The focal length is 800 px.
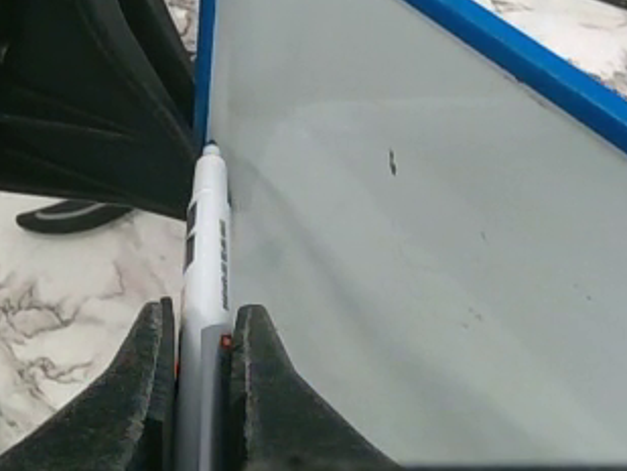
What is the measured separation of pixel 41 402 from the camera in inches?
13.71

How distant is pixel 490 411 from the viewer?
0.194 m

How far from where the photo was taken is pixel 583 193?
0.495 feet

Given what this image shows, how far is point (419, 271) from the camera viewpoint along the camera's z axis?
7.56 inches

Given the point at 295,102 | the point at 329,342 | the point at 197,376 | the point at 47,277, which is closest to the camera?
the point at 197,376

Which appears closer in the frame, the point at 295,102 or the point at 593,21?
the point at 295,102

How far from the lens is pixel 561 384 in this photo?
175 millimetres

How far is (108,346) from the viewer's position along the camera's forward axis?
35.6 centimetres

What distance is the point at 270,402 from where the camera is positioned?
0.097 m

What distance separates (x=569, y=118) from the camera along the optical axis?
0.146 meters

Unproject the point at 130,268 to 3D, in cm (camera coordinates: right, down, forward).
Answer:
(-8.6, 1.6, 37.0)

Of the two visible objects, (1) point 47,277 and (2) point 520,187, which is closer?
(2) point 520,187

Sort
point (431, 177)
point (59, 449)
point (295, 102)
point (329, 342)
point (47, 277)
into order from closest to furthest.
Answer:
point (59, 449) → point (431, 177) → point (295, 102) → point (329, 342) → point (47, 277)

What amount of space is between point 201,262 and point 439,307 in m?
0.063

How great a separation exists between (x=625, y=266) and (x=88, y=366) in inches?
10.32

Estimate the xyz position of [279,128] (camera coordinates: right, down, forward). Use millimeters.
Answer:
(-9, -28, 206)

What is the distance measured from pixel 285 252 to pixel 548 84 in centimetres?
10.1

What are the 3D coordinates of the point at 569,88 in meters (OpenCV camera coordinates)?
(0.045, -0.026, 0.143)

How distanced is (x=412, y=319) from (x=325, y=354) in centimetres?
4.0

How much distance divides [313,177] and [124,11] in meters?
0.077

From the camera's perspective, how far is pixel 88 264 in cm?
37.4

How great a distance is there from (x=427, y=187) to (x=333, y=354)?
0.230ft

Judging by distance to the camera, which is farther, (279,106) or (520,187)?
(279,106)
